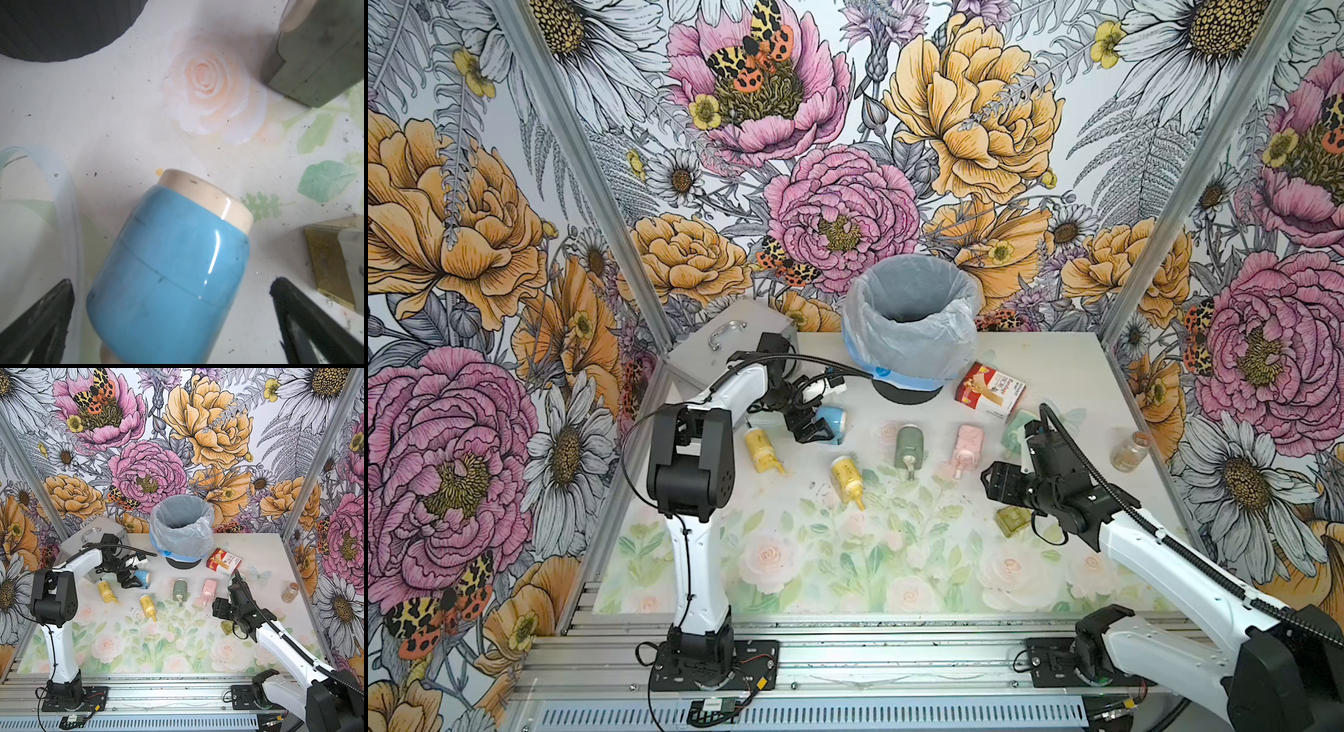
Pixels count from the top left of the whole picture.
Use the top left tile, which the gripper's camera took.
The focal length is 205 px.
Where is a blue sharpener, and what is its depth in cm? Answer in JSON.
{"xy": [168, 267], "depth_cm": 7.3}
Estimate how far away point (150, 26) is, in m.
0.181
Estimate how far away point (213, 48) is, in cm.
18.2
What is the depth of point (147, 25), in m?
0.181
